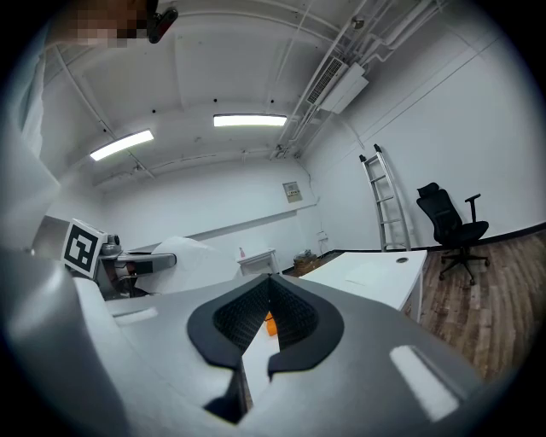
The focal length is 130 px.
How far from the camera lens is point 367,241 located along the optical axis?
2.11m

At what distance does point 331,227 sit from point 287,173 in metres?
1.71

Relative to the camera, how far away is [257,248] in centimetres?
260.3

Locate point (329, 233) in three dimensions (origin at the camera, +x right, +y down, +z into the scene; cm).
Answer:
(139.2, 50.0, 301.5)

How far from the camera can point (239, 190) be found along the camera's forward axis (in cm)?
270.2

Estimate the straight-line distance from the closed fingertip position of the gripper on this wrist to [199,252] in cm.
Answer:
18.4

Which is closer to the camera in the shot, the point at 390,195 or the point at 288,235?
the point at 390,195

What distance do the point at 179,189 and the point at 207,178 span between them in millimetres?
643

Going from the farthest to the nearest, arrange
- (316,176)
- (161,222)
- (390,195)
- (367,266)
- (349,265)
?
(316,176), (161,222), (390,195), (349,265), (367,266)

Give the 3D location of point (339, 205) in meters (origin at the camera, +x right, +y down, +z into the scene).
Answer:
(1.423, -0.172, 2.573)

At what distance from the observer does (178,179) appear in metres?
2.37

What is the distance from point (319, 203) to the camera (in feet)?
10.31

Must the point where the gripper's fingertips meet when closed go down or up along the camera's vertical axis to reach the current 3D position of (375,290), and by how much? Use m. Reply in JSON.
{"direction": "down", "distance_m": 0.235}

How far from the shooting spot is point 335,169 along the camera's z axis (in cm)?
244.3

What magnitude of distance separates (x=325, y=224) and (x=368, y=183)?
58.52 inches

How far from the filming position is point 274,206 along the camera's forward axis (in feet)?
9.40

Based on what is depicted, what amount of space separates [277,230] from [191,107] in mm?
2790

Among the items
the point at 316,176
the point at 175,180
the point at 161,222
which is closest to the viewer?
the point at 161,222

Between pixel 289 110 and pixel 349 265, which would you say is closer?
pixel 349 265

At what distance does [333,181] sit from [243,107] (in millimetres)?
2261

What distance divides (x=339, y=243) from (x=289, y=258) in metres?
1.22

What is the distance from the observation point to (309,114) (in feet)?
6.76

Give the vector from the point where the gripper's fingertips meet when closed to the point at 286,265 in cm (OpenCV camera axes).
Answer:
(28.7, 110.8, 260.1)

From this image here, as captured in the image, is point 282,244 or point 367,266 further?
point 282,244

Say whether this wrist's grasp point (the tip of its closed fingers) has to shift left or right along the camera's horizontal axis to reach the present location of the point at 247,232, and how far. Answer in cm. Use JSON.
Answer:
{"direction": "left", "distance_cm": 52.6}

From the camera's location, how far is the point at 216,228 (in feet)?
7.91

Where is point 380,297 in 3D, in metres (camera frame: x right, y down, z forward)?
(0.364, 0.286, 0.313)
